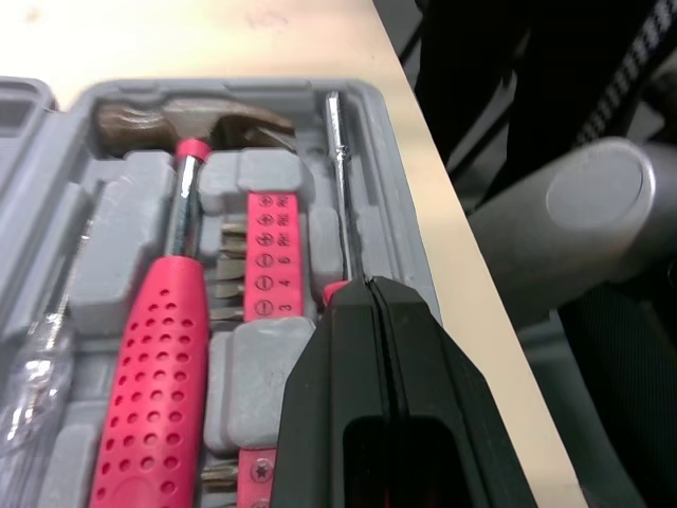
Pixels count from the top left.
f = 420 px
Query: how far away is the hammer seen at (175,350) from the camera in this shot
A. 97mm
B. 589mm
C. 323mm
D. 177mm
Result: A
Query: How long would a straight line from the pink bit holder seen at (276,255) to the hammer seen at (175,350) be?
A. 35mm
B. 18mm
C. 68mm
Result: A
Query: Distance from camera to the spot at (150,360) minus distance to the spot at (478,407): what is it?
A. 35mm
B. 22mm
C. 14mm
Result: A
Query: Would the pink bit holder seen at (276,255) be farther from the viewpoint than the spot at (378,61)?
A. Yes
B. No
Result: B
